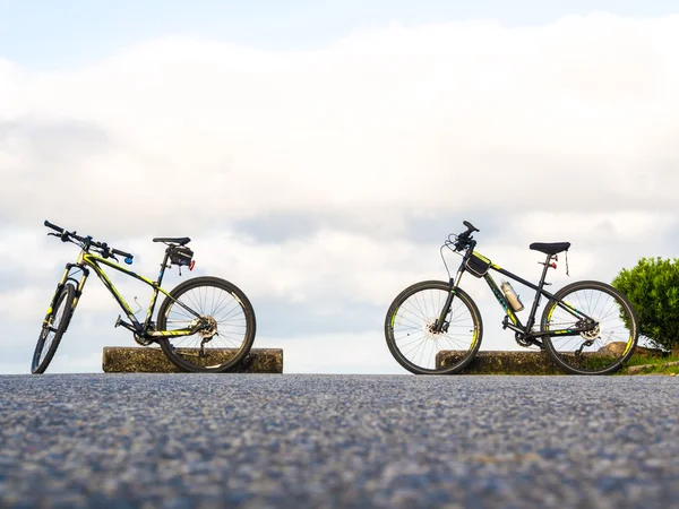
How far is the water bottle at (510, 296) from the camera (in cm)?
942.2
